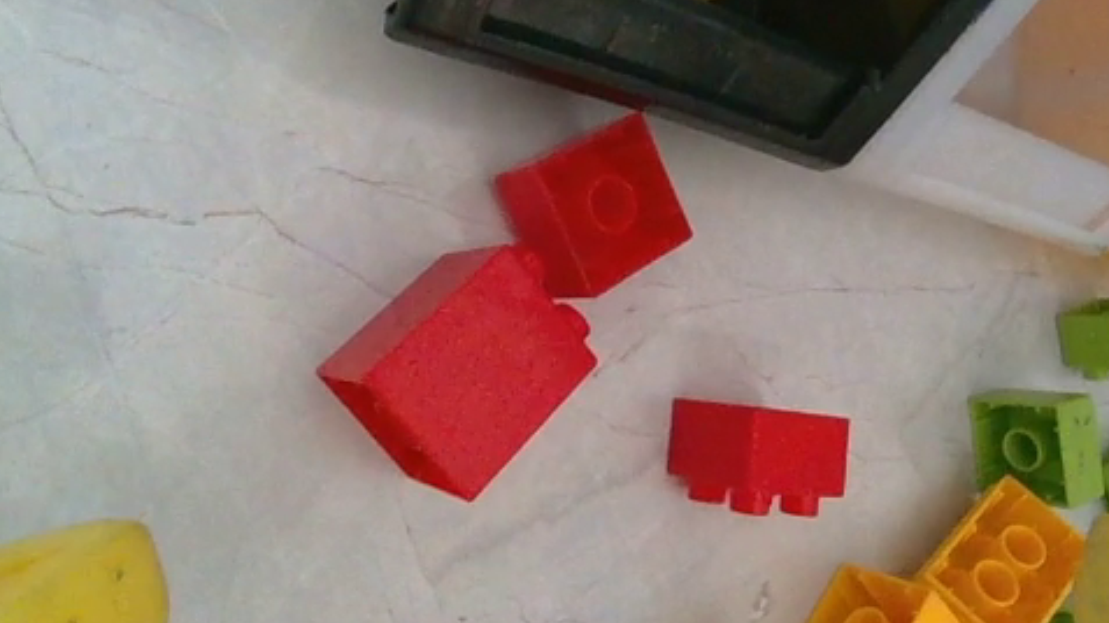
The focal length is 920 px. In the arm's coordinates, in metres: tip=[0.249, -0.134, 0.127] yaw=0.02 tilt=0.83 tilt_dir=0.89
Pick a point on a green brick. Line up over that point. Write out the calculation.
Green brick: at (1033, 438)
Where the gripper would land: (299, 466)
Error right in the picture ~ 0.215 m
Error up in the picture ~ -0.005 m (measured parallel to the ground, though from here the point appears above the landing spot)
Picture right, in the arm's axes = (cos(yaw), sin(yaw)) = (cos(0.02), sin(0.02)) = (1.000, 0.020)
Picture up, in the arm's axes = (-sin(yaw), cos(yaw)) = (-0.020, 1.000)
Move = error right * picture right + error up * picture up = 0.215 * (1.000, 0.020) + (-0.005) * (-0.020, 1.000) = (0.215, -0.001) m
New position = tip + move = (0.249, -0.134) + (0.215, -0.001) = (0.464, -0.135) m
Distance to move = sqrt(0.215**2 + (-0.001)**2) = 0.215 m
Lined up to begin with (within 0.02 m)? 0.215 >= 0.02, so no
